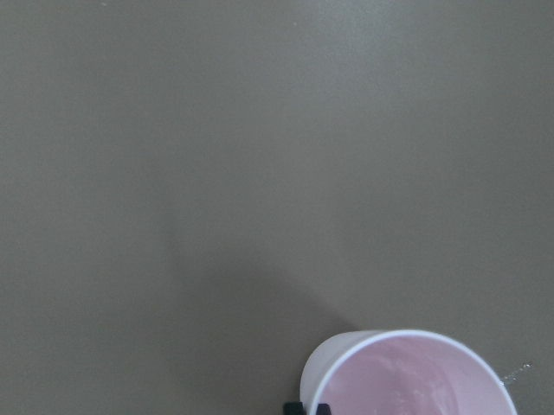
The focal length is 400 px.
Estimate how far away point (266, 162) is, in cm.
24.0
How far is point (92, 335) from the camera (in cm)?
21.2
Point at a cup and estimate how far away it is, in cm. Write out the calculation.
Pixel: (396, 372)
Opposite edges: (303, 372), (493, 372)
Span in the image = 493 - 303 = 190 px
Real span ≈ 9.3 cm
Distance from the camera = focal length * real span / span in the image = 400 * 9.3 / 190 = 19.6 cm
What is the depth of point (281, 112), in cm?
24.7
